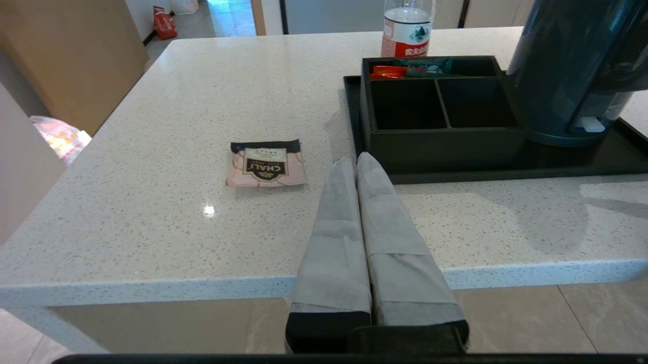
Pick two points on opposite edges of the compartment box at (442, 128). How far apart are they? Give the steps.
Physical size ≈ 11.1 cm
Opposite edges: (442, 76), (443, 170)
Size in the image = √((443 - 442)² + (170 - 76)²) = 94 px
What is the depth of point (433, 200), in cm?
35.5
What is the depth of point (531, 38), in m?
0.378
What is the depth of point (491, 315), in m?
1.123
